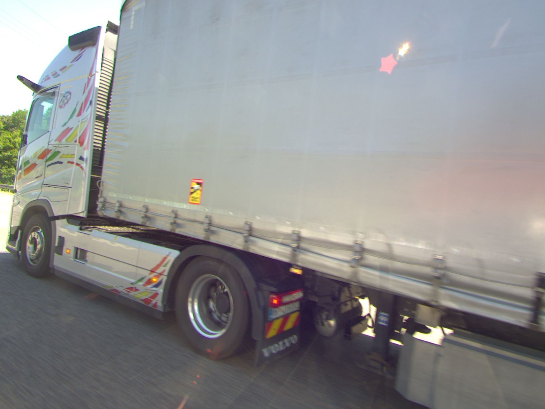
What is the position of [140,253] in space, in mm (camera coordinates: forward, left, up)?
(3950, 1507, -538)

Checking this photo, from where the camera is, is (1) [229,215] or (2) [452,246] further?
(1) [229,215]

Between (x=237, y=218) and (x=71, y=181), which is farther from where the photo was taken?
(x=71, y=181)

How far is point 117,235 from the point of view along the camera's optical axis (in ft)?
14.0

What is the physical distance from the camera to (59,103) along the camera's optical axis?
5.49 metres

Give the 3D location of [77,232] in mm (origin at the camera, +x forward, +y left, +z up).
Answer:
(4774, 2651, -377)

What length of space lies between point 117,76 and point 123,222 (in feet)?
6.24

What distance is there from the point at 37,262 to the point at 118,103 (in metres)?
2.81

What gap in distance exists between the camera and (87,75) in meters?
5.11

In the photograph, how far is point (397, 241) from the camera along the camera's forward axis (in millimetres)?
2194

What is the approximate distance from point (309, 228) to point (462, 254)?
111cm

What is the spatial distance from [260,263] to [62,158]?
149 inches

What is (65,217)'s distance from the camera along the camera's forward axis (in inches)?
207

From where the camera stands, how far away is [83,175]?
15.9ft

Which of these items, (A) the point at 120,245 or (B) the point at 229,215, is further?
(A) the point at 120,245

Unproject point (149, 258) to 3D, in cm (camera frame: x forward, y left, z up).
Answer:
(386, 137, -59)

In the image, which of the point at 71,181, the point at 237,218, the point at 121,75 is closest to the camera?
the point at 237,218

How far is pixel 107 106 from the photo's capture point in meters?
4.70

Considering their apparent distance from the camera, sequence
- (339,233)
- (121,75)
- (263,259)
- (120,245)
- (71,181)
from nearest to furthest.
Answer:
(339,233)
(263,259)
(120,245)
(121,75)
(71,181)

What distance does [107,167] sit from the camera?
179 inches

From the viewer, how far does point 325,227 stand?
258 cm

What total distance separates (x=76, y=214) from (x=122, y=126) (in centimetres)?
137

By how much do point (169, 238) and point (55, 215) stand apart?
185cm
